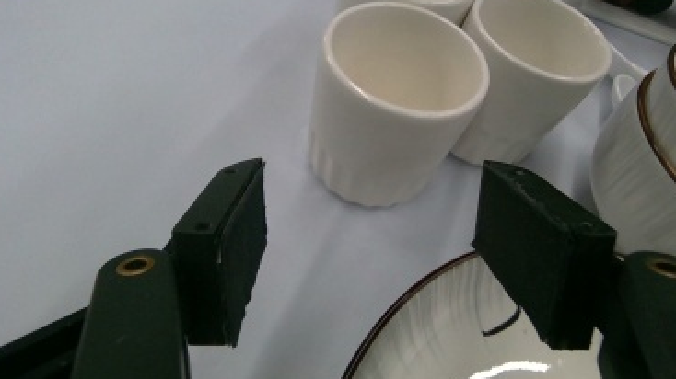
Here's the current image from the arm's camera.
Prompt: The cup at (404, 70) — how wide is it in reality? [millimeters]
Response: 55 mm

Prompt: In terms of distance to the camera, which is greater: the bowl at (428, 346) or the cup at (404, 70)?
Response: The cup

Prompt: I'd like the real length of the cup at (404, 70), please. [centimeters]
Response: 8.4 cm

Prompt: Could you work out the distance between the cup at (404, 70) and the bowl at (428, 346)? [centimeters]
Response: 11.4 cm

